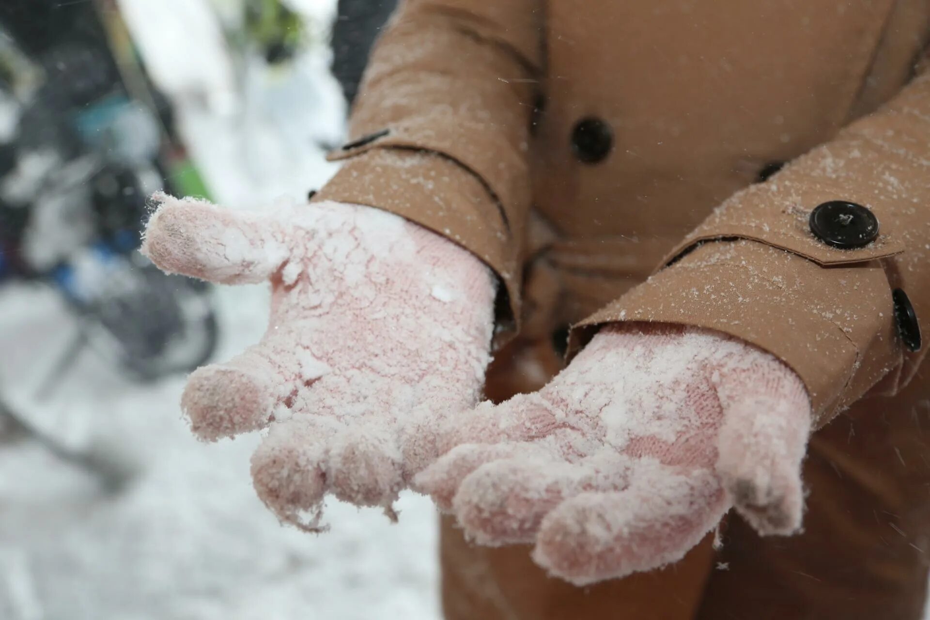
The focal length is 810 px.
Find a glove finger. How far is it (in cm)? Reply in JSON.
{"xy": [629, 525], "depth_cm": 27.9}
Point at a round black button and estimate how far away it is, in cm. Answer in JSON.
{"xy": [844, 224], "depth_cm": 35.0}
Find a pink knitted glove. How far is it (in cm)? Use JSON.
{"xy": [628, 453], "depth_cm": 31.7}
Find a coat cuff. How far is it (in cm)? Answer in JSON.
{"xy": [776, 312], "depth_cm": 32.7}
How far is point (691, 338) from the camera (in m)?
0.341
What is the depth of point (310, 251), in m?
0.403
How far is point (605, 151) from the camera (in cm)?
42.8
